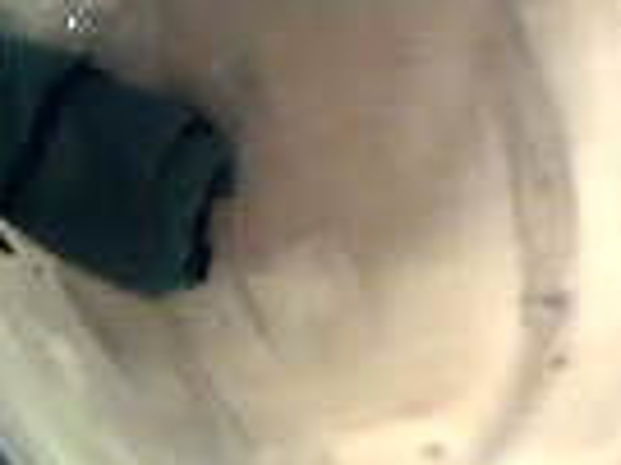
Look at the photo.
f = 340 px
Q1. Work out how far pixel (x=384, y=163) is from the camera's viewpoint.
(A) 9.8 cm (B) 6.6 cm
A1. B

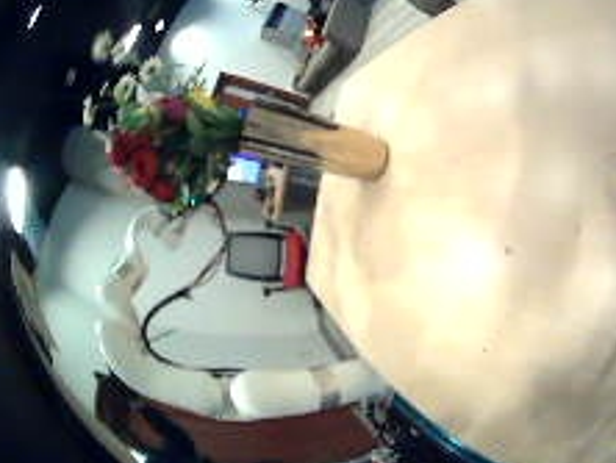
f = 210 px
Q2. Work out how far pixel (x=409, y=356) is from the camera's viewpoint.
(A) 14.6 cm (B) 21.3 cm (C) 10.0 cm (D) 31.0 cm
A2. D

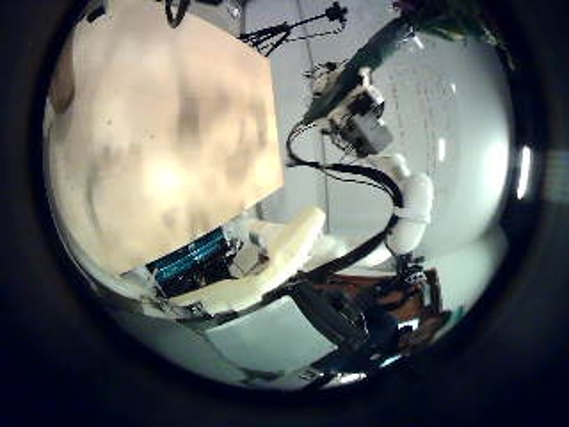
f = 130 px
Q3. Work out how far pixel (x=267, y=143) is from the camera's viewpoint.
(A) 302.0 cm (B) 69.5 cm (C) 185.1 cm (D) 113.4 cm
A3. B

